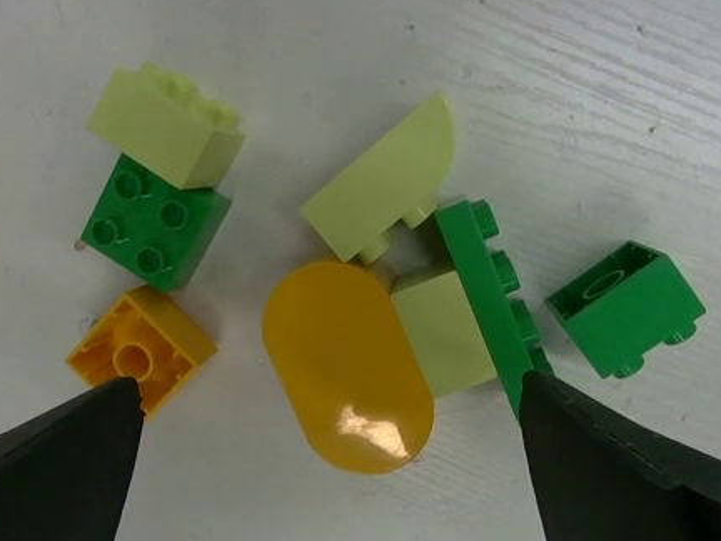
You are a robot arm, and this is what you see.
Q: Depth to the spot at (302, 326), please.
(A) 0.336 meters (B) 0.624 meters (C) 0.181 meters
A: (C) 0.181 meters
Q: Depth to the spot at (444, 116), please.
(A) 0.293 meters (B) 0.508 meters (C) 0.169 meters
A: (C) 0.169 meters
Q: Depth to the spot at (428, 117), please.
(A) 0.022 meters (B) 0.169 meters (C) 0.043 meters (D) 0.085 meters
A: (B) 0.169 meters
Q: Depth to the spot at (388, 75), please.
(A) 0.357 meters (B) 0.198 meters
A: (B) 0.198 meters
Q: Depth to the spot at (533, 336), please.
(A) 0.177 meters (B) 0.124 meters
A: (A) 0.177 meters
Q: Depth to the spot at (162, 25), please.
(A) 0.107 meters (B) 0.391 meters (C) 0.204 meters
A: (C) 0.204 meters
